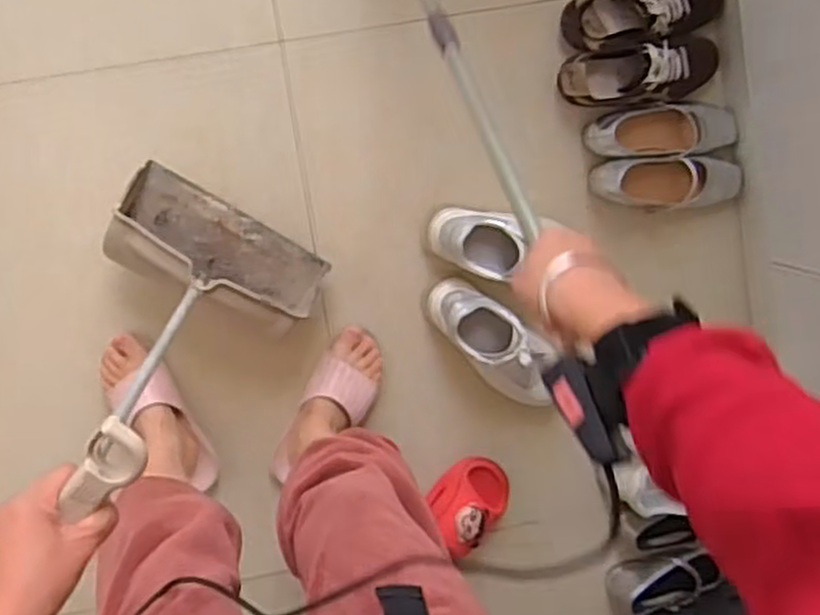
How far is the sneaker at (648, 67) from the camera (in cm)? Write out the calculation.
Edge pixels: (557, 88), (719, 62)
True size across the view ~ 25.1 cm
Apparent size = sqrt((719 - 557)**2 + (88 - 62)**2) = 164 px
Focal length ~ 780 px
Distance = focal length * true size / apparent size = 780 * 25.1 / 164 = 119.4 cm
